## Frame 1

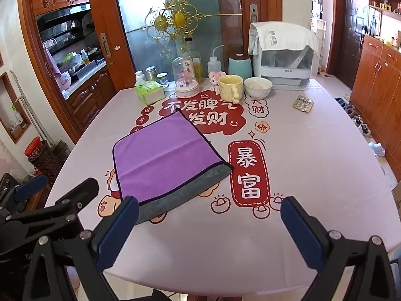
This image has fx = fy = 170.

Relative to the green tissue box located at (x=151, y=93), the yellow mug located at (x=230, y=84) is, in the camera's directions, 336 mm to the right, 20 mm up and 30 mm back.
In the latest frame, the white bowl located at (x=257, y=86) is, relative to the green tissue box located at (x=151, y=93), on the right.
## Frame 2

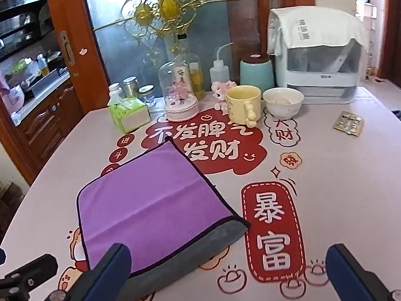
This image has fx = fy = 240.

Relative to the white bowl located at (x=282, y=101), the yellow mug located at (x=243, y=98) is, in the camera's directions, 109 mm to the left, 9 mm up and 7 mm forward.
